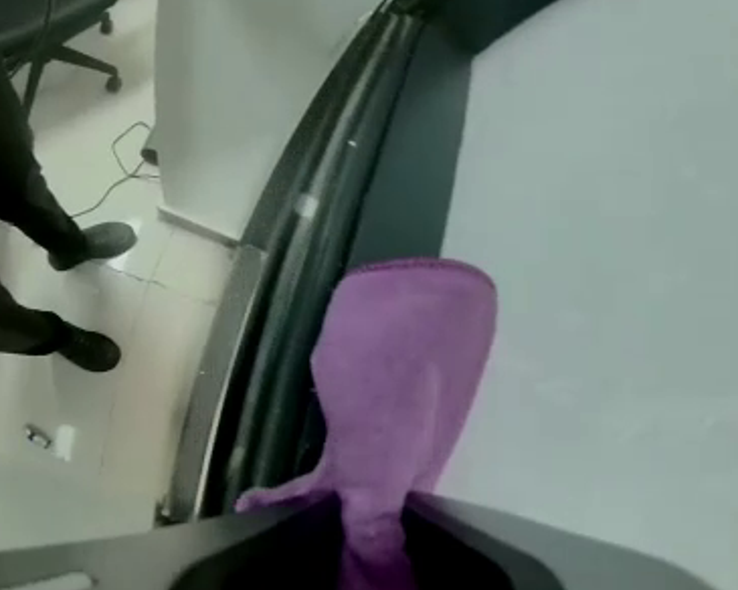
| the purple cloth located at x=403, y=344 depth (from camera) | 4.0 inches |
| nearest pick (point x=405, y=582, point x=577, y=140) | point x=405, y=582 |
| distant one of point x=546, y=164, point x=563, y=277 | point x=546, y=164 |
| point x=498, y=235 or point x=546, y=445 nearer camera | point x=546, y=445 |
| the purple cloth located at x=403, y=344–point x=546, y=445 distance | 2.8 inches |
| point x=613, y=293 depth value | 3.9 inches |
